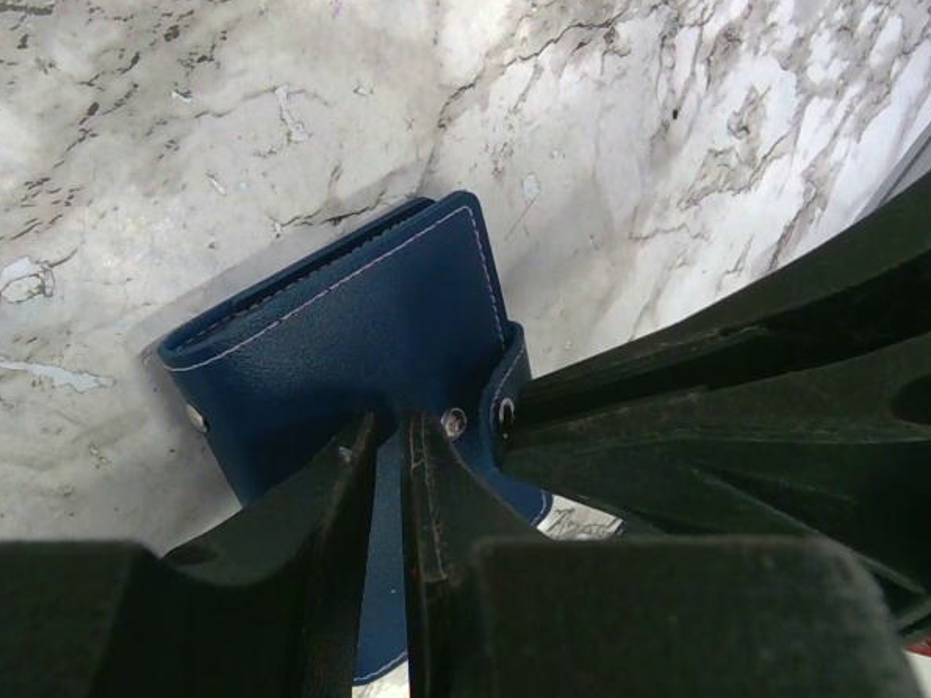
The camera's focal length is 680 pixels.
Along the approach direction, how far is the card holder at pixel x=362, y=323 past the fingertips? 12 mm forward.
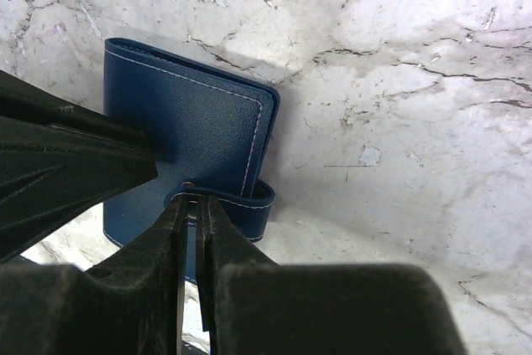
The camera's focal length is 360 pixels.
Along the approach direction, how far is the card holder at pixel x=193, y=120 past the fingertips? 21 mm forward.
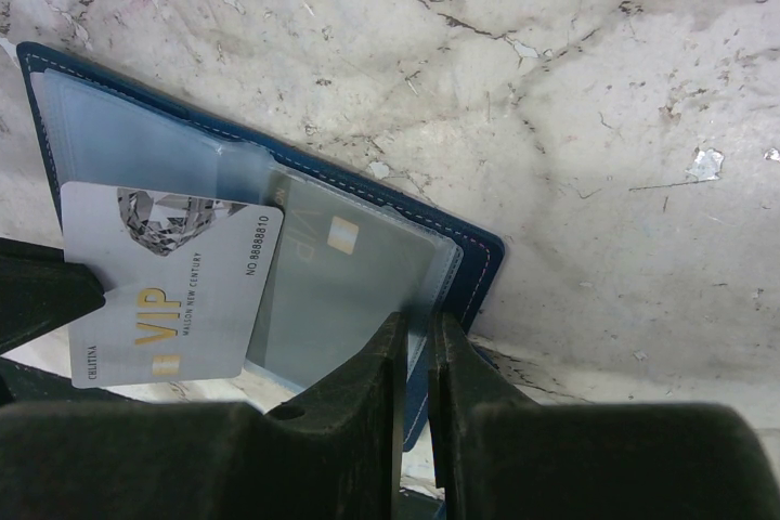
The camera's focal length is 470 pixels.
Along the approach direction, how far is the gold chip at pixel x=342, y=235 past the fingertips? 17 mm forward.
